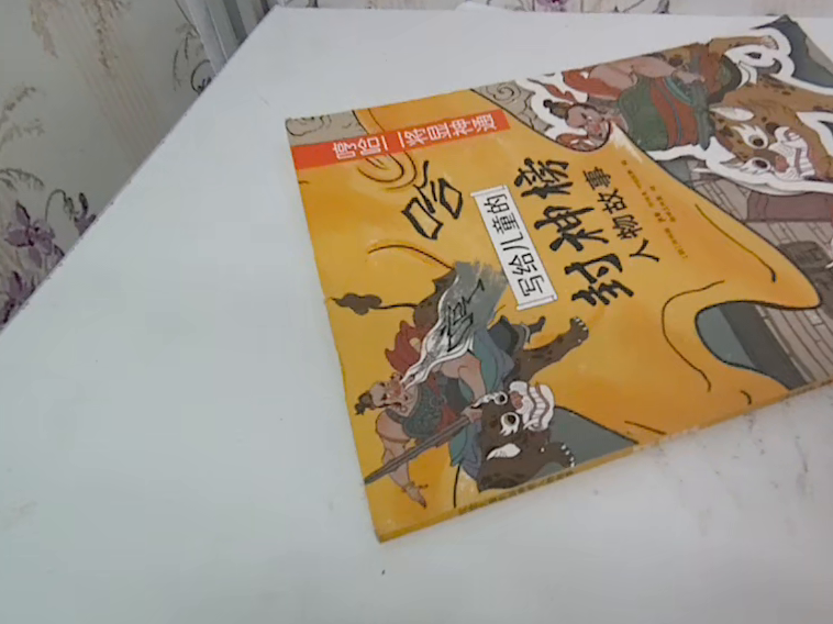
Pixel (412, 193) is 1.8 cm above the table.
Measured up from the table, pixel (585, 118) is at 1.7 cm.
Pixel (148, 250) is 0.0 cm above the table.
